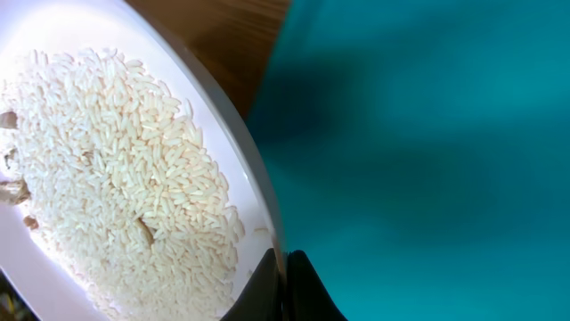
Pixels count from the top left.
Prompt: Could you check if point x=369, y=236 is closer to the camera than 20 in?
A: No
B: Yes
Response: B

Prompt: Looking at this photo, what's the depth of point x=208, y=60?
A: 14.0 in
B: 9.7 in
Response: B

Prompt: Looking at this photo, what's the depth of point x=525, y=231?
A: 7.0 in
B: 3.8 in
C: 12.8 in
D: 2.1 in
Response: A

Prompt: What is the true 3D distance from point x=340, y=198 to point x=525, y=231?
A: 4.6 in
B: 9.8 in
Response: A

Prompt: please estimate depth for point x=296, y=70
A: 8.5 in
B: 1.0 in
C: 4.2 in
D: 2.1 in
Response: A

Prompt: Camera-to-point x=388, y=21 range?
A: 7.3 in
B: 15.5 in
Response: A

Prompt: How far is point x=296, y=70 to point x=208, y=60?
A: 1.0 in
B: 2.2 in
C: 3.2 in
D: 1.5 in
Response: C

